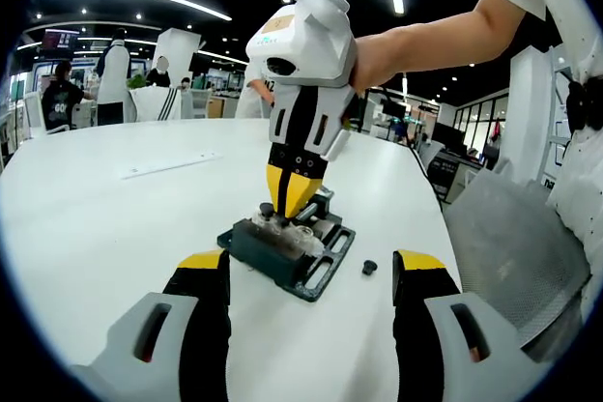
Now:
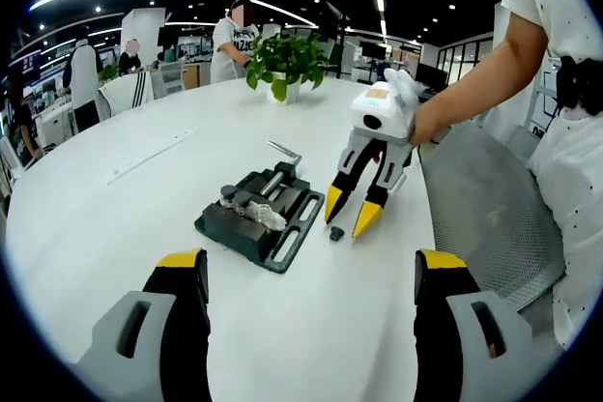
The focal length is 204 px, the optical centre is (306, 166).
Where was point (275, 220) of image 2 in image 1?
[314, 245]
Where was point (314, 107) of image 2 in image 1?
[342, 154]
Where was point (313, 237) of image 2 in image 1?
[344, 269]
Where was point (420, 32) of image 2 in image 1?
[439, 91]
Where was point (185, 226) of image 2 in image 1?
[206, 241]
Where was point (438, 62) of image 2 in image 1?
[454, 121]
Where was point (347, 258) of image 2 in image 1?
[380, 292]
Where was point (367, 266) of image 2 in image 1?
hidden
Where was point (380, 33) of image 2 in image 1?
[401, 91]
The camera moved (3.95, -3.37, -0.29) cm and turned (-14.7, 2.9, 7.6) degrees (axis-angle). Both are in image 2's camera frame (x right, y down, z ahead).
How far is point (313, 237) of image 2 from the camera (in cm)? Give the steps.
Same point in image 1: (344, 269)
Lens distortion: too large to triangulate
Depth by eye: about 26.2 cm
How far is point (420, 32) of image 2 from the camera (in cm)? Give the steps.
Same point in image 1: (439, 91)
Lens distortion: too large to triangulate
Depth by eye: about 419.0 cm
